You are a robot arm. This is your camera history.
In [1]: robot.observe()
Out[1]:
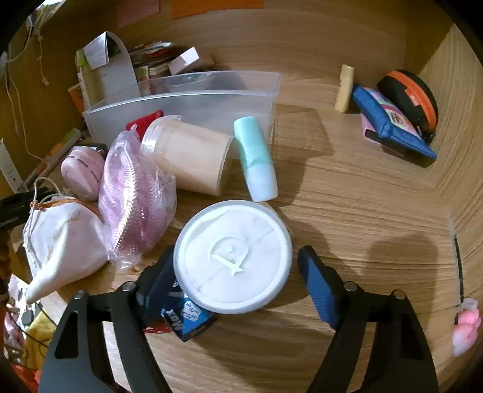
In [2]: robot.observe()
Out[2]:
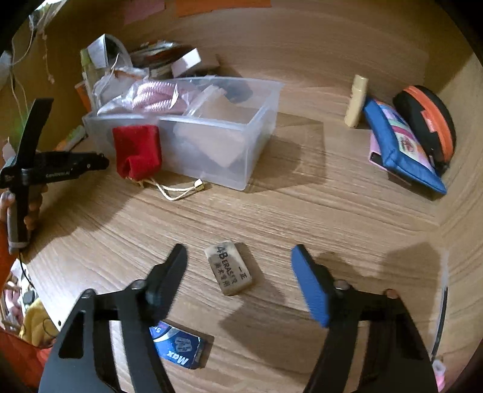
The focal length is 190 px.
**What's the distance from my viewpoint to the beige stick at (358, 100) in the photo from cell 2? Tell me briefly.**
Approximately 23.3 centimetres.

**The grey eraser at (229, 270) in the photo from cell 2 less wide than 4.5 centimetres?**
yes

